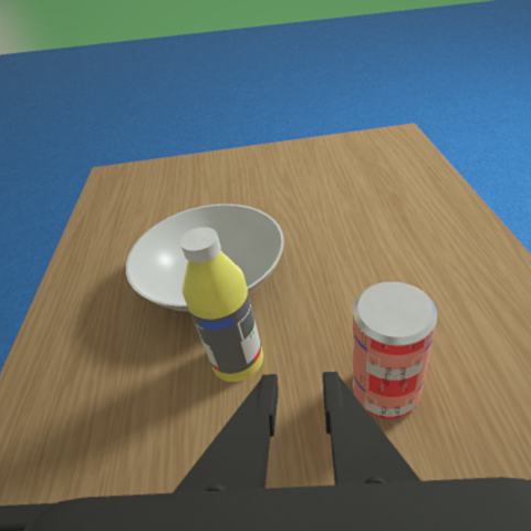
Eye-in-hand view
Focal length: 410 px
Compared with the jaws, is the bowl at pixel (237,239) on the left or the right? Tell me briefly.
=> My answer: left.
Compared with the jaws, is the bottle on the left or the right? Tell me briefly.
=> My answer: left.
Compared with the jaws, is the can on the left or the right? Tell me briefly.
=> My answer: right.
Compared with the jaws, is pixel (488,283) on the left or the right? Tell me briefly.
=> My answer: right.
Compared with the jaws, is pixel (273,362) on the left or the right? Tell me briefly.
=> My answer: left.
